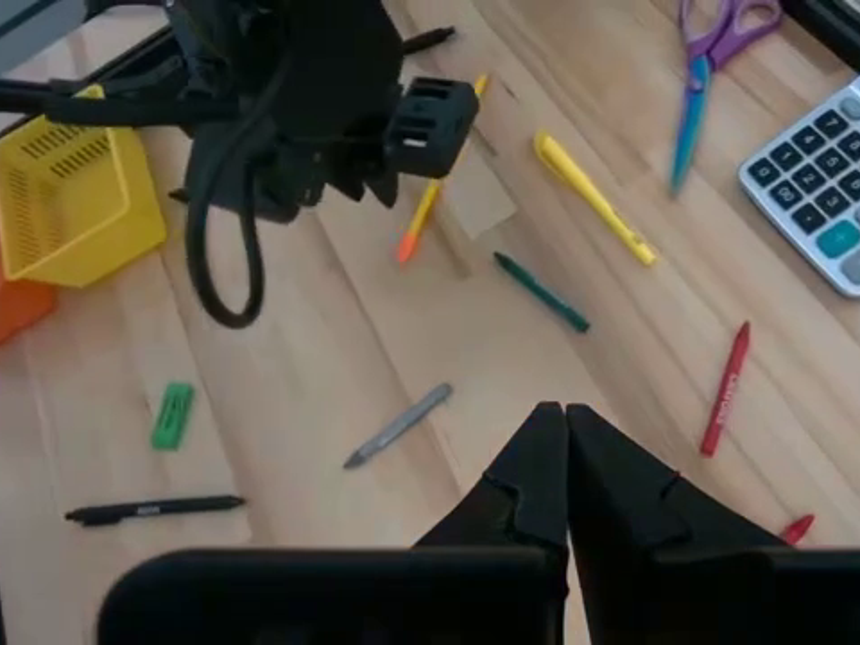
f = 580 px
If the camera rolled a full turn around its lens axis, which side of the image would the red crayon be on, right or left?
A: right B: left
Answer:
A: right
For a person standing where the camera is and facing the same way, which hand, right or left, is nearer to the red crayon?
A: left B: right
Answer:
B: right
